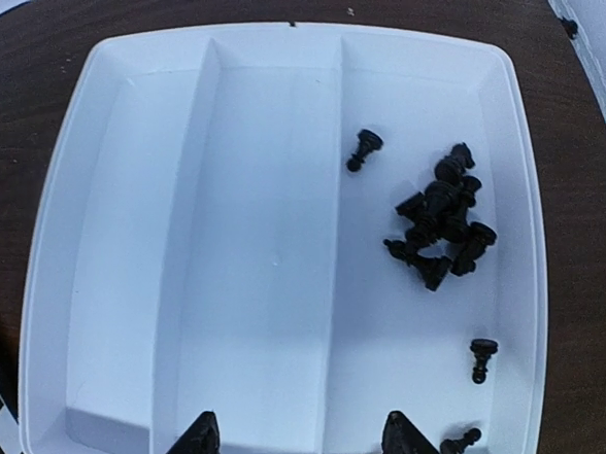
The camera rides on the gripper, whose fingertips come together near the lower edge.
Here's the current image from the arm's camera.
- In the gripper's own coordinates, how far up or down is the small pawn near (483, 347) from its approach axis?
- 2.7cm down
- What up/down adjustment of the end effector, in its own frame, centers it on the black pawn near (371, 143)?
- 6.3cm up
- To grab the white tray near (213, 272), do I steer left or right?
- left
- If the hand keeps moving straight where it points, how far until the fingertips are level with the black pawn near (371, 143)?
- 13.2cm
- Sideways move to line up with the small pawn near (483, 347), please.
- 9.7cm to the right
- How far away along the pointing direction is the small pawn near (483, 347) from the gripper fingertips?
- 6.3cm
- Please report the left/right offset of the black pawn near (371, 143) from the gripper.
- 4.0cm to the right
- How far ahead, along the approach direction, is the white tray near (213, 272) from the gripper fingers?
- 10.2cm
